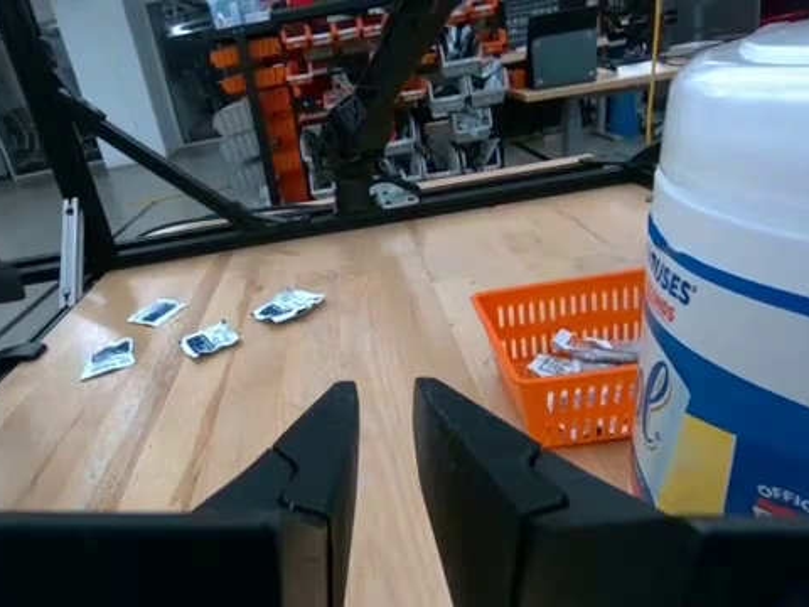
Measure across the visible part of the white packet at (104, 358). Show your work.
Real span: about 4.5 cm
Endpoints: (85, 365), (132, 350)
Span in the image = sqrt((132 - 85)^2 + (365 - 350)^2) = 49 px
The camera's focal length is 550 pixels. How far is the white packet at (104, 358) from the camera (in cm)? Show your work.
Distance = focal length * real span / span in the image = 550 * 4.5 / 49 = 50.5 cm
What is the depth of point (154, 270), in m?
0.733
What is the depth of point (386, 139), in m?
0.683
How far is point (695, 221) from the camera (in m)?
0.117
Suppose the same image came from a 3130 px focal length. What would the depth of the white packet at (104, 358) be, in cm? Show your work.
Distance = focal length * real span / span in the image = 3130 * 4.5 / 49 = 287.4 cm
